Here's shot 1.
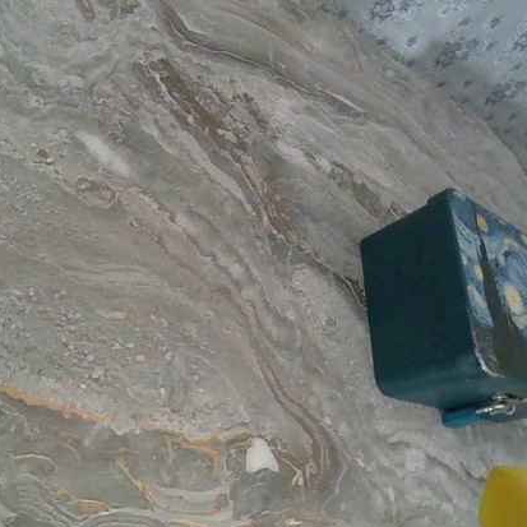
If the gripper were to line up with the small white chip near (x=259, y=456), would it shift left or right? right
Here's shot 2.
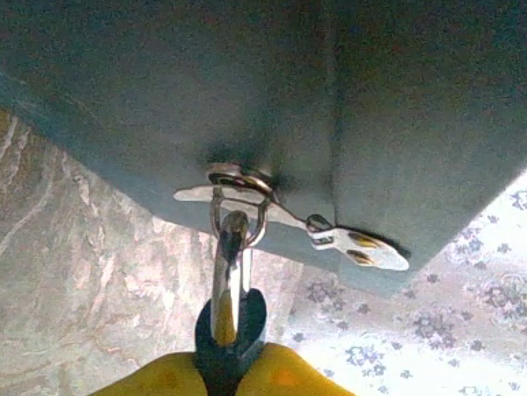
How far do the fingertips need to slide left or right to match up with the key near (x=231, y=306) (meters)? right: 0.002
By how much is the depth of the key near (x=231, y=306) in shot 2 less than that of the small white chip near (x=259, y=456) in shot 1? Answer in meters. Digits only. 0.175
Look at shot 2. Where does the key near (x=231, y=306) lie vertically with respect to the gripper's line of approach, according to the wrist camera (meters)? up: 0.018
